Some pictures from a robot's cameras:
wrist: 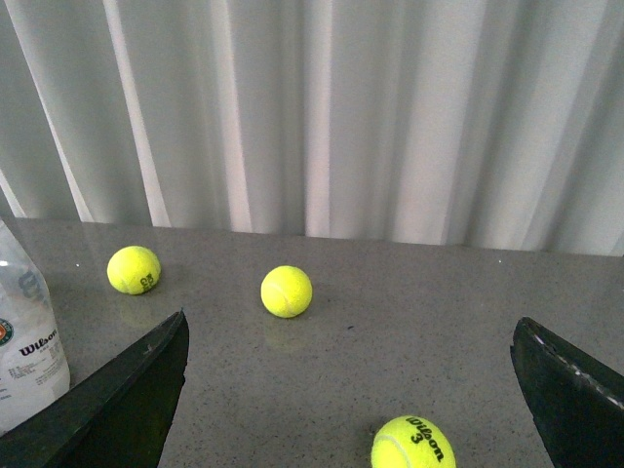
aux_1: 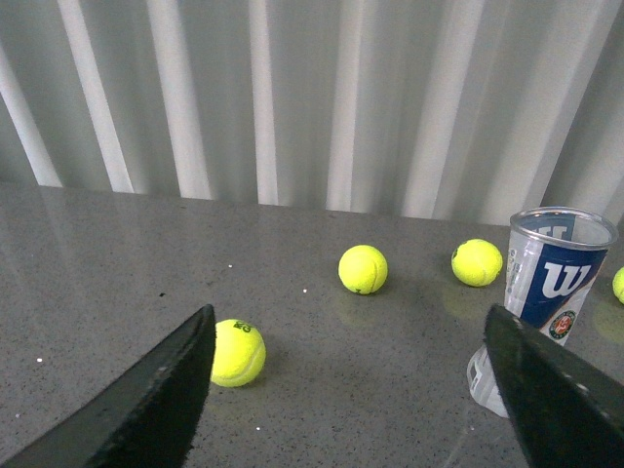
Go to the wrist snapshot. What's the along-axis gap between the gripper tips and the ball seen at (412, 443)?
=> 10.4cm
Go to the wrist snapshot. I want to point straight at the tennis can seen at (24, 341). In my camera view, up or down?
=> down
